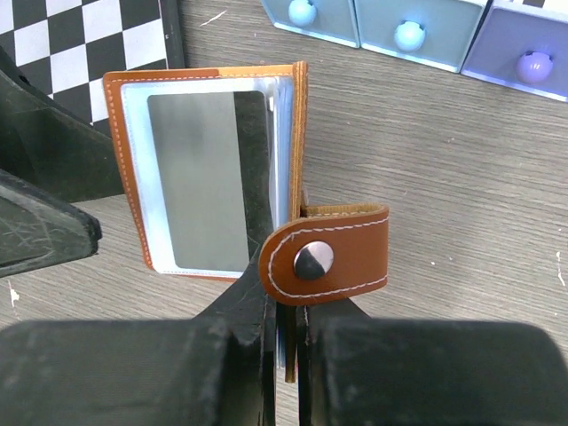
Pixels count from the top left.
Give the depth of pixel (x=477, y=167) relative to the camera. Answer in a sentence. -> Pixel (x=477, y=167) has a depth from the camera of 25.5 centimetres.
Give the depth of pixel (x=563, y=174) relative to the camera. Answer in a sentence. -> Pixel (x=563, y=174) has a depth from the camera of 24.1 centimetres.
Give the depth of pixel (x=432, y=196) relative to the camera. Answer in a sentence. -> Pixel (x=432, y=196) has a depth from the camera of 26.0 centimetres.
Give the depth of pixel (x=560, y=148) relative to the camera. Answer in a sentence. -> Pixel (x=560, y=148) has a depth from the camera of 24.3 centimetres.
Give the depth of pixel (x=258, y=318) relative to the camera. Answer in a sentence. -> Pixel (x=258, y=318) has a depth from the camera of 8.1 centimetres.
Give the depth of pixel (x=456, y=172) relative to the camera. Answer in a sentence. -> Pixel (x=456, y=172) has a depth from the camera of 25.8 centimetres.
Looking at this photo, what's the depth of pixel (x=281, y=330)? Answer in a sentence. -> The range from the camera to pixel (x=281, y=330) is 9.3 centimetres.
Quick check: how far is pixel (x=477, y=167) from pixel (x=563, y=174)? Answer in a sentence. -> The segment joining pixel (x=477, y=167) and pixel (x=563, y=174) has a length of 5.2 centimetres.
